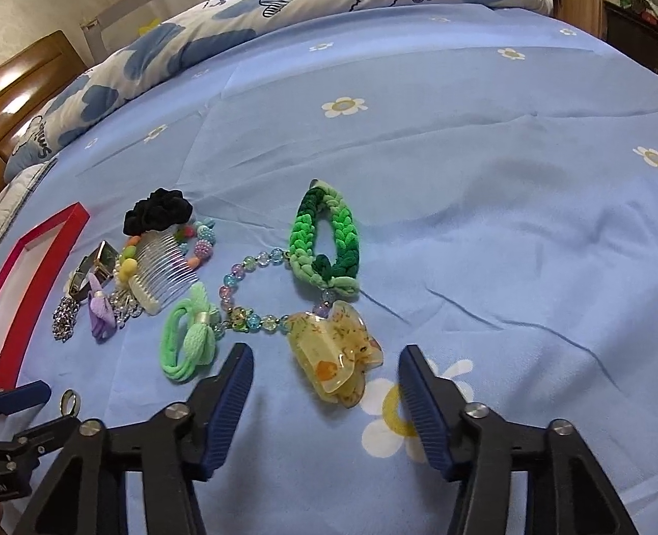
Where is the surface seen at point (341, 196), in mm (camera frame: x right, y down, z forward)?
(9, -49, 214)

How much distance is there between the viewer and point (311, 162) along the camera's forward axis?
25.0cm

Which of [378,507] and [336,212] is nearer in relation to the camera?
[378,507]

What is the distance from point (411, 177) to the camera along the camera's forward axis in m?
0.211

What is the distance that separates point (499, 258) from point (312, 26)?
2.488 ft

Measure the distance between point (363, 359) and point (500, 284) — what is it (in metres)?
0.079

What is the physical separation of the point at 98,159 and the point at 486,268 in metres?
0.659

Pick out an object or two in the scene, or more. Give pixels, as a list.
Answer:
- green braided band (325, 237)

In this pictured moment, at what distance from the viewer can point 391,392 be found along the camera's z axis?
0.401 feet

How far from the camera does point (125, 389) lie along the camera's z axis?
15.4 cm

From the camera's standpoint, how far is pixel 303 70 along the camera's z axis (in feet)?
1.368

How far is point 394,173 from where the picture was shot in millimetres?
218

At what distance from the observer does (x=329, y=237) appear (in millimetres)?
192

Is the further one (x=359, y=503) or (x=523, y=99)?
(x=523, y=99)

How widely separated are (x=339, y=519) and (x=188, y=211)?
0.755 feet

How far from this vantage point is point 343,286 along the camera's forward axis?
0.509 feet

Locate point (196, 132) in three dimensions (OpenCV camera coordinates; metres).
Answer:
(-0.177, -0.181, 0.366)

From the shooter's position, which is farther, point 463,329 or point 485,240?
point 485,240
